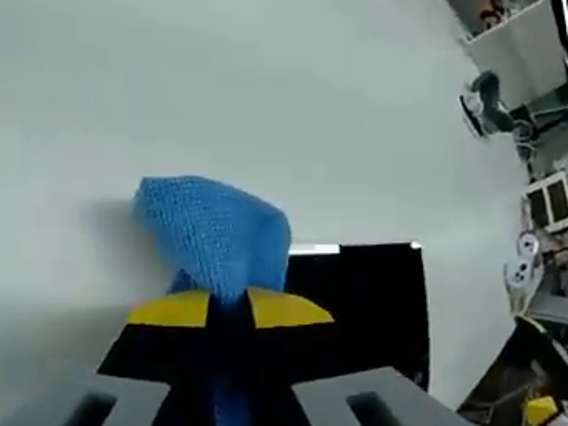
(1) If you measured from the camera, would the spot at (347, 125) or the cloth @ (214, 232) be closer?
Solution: The cloth @ (214, 232).
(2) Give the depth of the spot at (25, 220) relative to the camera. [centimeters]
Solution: ~11.9 cm.
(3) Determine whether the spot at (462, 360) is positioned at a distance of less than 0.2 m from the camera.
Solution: No.
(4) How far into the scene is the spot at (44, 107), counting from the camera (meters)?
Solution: ~0.130 m.
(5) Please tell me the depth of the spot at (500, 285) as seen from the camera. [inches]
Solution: ~23.5 in.
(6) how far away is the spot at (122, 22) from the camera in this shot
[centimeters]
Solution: ~16.6 cm.
